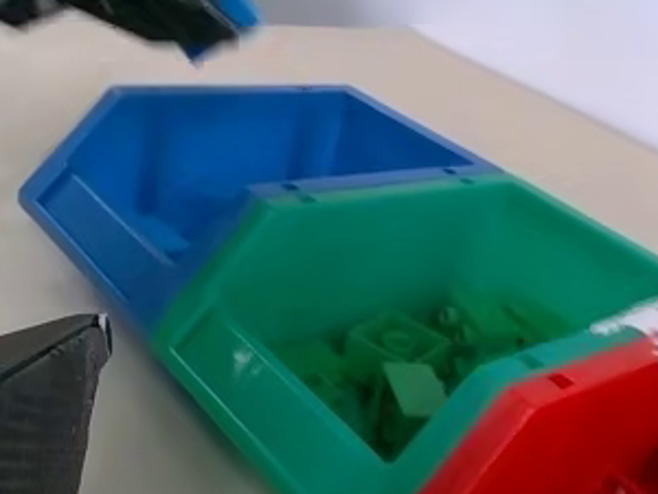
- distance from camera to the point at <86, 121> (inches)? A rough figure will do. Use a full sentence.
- Relative to the camera, the point at <86, 121> sits at a depth of 15 in.
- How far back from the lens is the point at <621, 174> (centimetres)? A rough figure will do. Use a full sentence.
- The camera sees the point at <621, 174> at a depth of 71 cm.
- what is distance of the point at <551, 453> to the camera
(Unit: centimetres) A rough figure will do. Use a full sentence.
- From the lens, the point at <551, 453> is about 25 cm away.
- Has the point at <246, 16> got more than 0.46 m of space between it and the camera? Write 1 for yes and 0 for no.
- 0
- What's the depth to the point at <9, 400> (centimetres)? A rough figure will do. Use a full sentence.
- Measured from the camera, the point at <9, 400> is 8 cm away.
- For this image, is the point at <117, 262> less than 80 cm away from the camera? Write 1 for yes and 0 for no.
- 1
